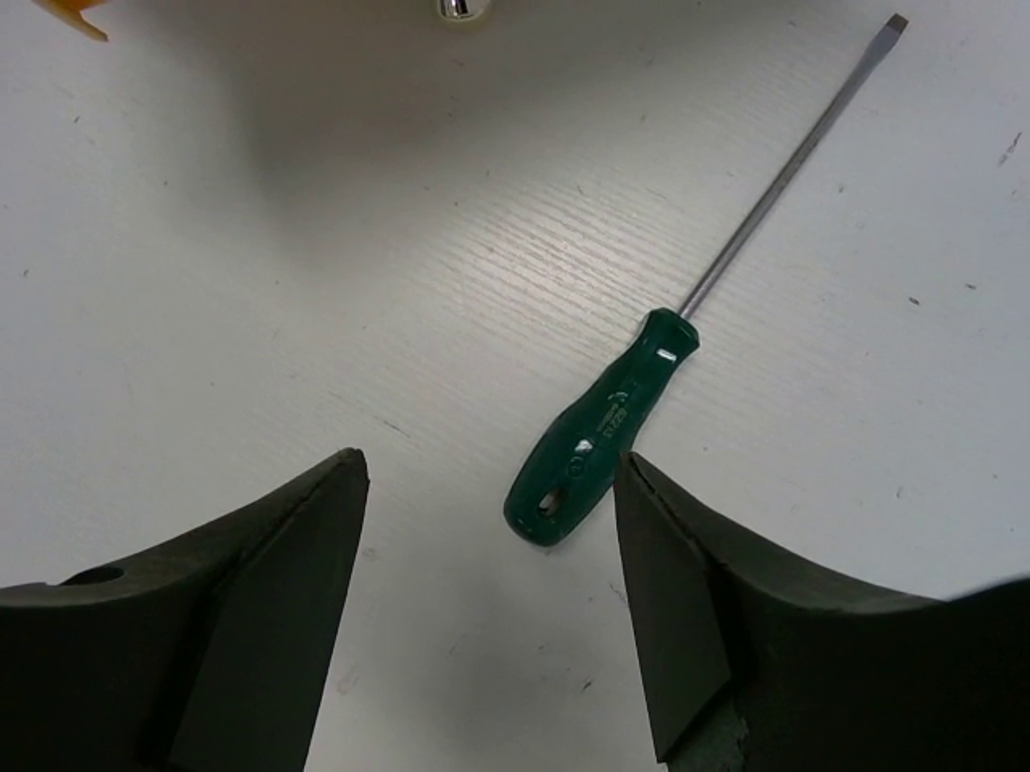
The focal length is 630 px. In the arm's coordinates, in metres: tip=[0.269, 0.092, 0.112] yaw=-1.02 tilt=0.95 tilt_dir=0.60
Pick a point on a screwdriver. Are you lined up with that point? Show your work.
Screwdriver: pixel (567, 475)
Going straight down, the gripper lands at: (515, 452)
Offset right in the image ≈ 0.021 m
Offset up in the image ≈ -0.007 m
Image right, in the arm's axes = (cos(yaw), sin(yaw)) = (cos(-1.02), sin(-1.02)) = (0.523, -0.852)
Image up, in the arm's axes = (-sin(yaw), cos(yaw)) = (0.852, 0.523)
Move = offset right × image right + offset up × image up = 0.021 × (0.523, -0.852) + (-0.007) × (0.852, 0.523) = (0.005, -0.022) m
Goal = tip + move = (0.269, 0.092) + (0.005, -0.022) = (0.274, 0.070) m
Length of the move = √(0.005² + (-0.022)²) = 0.023 m
Lined up (within 0.02 m)? 0.023 ≥ 0.02, so no
